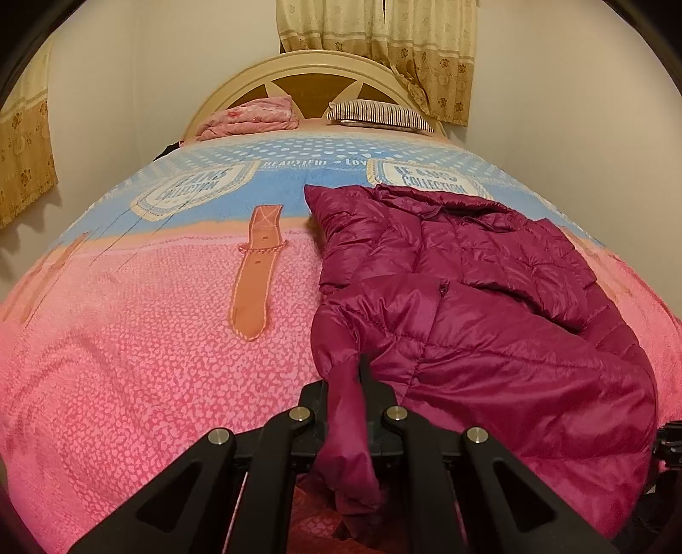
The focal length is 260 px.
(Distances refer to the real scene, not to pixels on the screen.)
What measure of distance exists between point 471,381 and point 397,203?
0.277 meters

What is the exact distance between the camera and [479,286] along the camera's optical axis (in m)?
0.213

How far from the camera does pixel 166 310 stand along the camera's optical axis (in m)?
0.223

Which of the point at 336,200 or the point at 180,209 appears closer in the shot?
the point at 336,200

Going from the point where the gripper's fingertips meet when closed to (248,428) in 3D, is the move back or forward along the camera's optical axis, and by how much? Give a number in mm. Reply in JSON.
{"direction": "forward", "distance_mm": 21}

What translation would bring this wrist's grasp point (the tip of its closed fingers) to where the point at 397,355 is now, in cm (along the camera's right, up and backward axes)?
(3.1, -0.1, -1.4)

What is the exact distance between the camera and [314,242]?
1.099 feet

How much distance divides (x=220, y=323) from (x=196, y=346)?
0.033 m

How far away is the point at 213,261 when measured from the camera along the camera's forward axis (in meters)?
0.295

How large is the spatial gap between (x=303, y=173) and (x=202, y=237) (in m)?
0.303

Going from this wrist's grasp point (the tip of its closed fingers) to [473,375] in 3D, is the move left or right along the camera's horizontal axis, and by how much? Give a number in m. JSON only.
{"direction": "right", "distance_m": 0.075}

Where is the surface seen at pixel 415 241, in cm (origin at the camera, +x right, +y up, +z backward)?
(7.8, 5.5, -27.1)

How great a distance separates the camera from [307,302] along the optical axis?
249 millimetres

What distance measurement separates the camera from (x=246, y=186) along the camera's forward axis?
48.7cm

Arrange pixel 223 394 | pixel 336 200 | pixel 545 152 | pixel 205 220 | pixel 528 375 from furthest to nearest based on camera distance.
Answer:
1. pixel 545 152
2. pixel 205 220
3. pixel 336 200
4. pixel 223 394
5. pixel 528 375

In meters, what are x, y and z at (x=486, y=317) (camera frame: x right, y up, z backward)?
(0.097, -0.016, -0.158)

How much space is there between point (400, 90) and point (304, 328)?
1877 mm

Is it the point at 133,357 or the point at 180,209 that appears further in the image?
the point at 180,209

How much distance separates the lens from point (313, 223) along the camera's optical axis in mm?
371

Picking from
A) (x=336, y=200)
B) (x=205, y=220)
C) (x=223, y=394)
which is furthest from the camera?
(x=205, y=220)

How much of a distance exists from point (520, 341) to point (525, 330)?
0.051 feet

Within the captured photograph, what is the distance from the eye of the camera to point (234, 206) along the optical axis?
16.20 inches

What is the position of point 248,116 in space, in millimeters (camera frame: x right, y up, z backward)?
(-501, 935, -1089)

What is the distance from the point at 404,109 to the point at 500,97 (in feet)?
3.364

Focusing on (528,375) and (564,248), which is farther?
(564,248)

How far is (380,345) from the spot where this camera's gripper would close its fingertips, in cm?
2.8

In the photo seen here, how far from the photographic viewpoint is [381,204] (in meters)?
0.325
